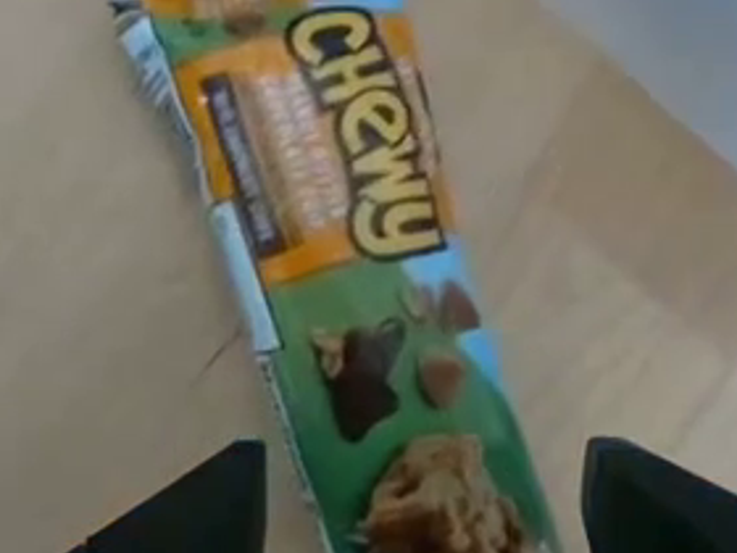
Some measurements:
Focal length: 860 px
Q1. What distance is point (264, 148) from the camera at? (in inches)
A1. ~4.4 inches

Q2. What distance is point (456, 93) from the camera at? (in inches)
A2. ~5.4 inches

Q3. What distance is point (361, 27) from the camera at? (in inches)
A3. ~4.6 inches

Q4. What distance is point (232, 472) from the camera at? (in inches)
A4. ~3.6 inches

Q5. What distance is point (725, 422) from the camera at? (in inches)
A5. ~5.7 inches

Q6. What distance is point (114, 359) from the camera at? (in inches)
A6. ~4.7 inches

